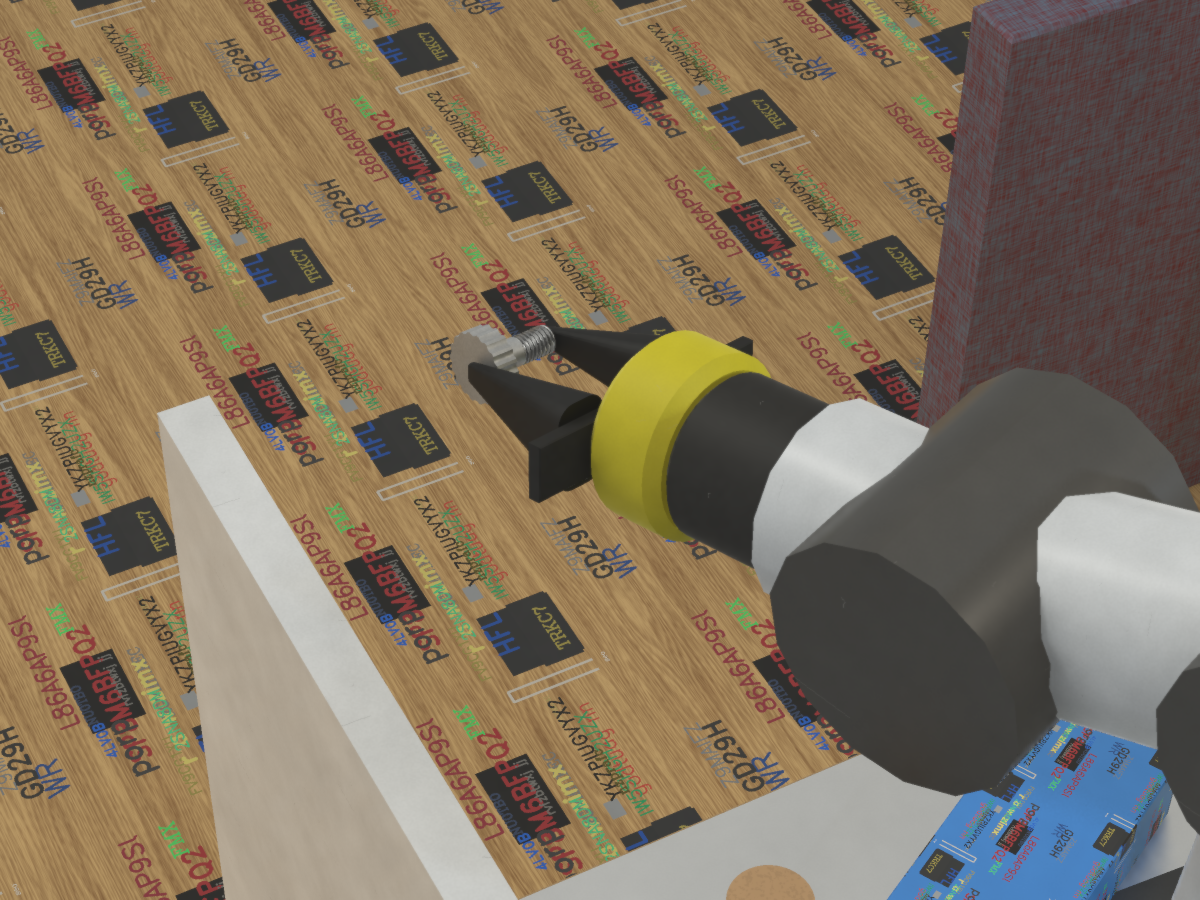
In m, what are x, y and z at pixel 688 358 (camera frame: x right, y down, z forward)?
(0.031, -0.032, 0.961)

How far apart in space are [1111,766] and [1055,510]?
0.452 metres

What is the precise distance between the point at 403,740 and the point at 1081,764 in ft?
1.653

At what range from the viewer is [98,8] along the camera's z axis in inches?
129.09

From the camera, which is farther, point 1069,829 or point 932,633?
point 1069,829

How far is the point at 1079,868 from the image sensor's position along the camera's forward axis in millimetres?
1246

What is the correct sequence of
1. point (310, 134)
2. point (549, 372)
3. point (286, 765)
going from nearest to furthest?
point (286, 765) → point (549, 372) → point (310, 134)

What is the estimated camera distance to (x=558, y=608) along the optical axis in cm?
262.2

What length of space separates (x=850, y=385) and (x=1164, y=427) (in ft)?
1.143

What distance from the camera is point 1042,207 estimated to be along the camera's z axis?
232.9 cm

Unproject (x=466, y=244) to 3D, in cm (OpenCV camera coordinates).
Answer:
(-14.5, -22.4, 298.9)

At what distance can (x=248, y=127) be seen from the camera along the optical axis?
312.5 centimetres

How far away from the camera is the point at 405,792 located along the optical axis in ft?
2.835

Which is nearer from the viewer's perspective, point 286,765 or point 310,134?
point 286,765

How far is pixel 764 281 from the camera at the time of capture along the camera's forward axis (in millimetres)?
2954

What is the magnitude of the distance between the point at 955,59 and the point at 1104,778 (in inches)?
80.84

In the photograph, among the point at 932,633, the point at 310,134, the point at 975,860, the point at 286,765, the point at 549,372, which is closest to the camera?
the point at 932,633

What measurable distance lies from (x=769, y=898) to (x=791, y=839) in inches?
15.42

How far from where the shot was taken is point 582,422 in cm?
97.0

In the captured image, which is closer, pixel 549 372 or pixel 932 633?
pixel 932 633

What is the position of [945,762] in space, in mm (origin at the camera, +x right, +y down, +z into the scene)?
(111, 101, 884)

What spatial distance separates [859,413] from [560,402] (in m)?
0.112

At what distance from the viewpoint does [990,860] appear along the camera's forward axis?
124.9 centimetres
